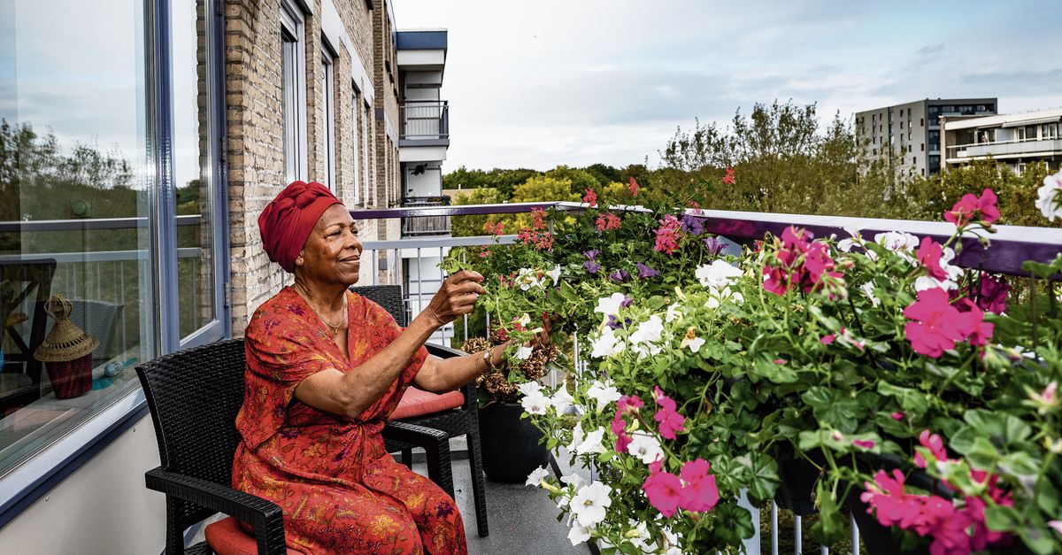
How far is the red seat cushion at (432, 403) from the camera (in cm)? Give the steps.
Endpoints: (392, 413), (464, 402)
Real size ≈ 29.6 cm
Size in the image = √((464 − 392)² + (413 − 402)²) = 73 px
Focal length ≈ 810 px
Depth = focal length × real size / size in the image = 810 × 29.6 / 73 = 328.4 cm
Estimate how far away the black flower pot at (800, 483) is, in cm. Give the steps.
Endpoints: (793, 447), (793, 513)
Real size ≈ 7.6 cm
Size in the image = 513 − 447 = 66 px
Depth = focal length × real size / size in the image = 810 × 7.6 / 66 = 93.3 cm
